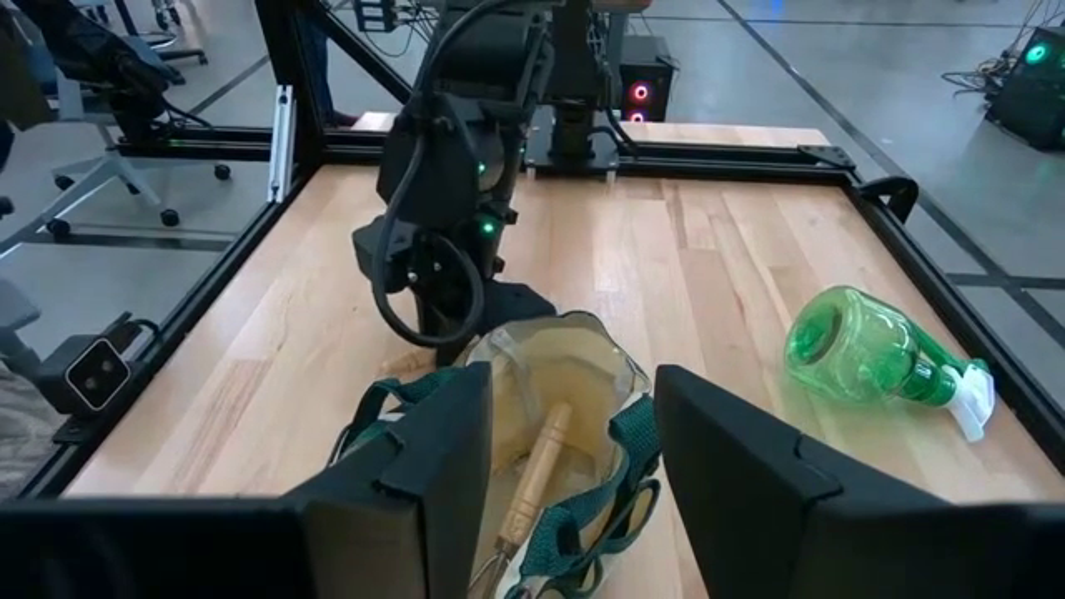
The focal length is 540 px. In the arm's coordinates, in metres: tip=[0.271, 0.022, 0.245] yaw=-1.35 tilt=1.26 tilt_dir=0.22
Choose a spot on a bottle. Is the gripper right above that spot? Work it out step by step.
Bottle: at (862, 356)
Spot straight below the gripper: below the image
Gap right in the image ≈ 0.238 m
Gap up in the image ≈ 0.215 m
Image right, in the arm's axes = (cos(yaw), sin(yaw)) = (cos(-1.35), sin(-1.35)) = (0.219, -0.976)
Image up, in the arm's axes = (-sin(yaw), cos(yaw)) = (0.976, 0.219)
Move = gap right × image right + gap up × image up = 0.238 × (0.219, -0.976) + 0.215 × (0.976, 0.219) = (0.262, -0.185) m
Target = tip + move = (0.271, 0.022) + (0.262, -0.185) = (0.533, -0.163) m
Distance to move = √(0.262² + (-0.185)²) = 0.321 m
Lined up (within 0.02 m)? 0.321 ≥ 0.02, so no
